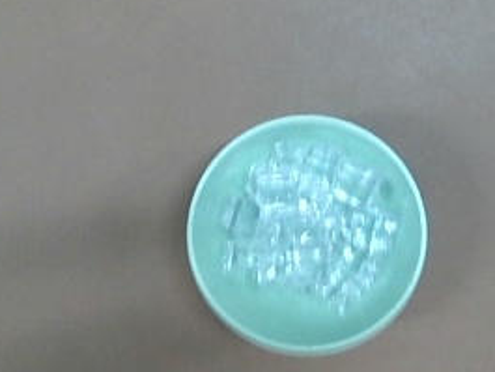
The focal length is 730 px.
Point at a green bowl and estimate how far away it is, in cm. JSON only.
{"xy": [282, 318], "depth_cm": 43.7}
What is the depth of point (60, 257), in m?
0.462
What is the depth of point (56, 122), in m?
0.451
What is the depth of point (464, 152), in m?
0.451
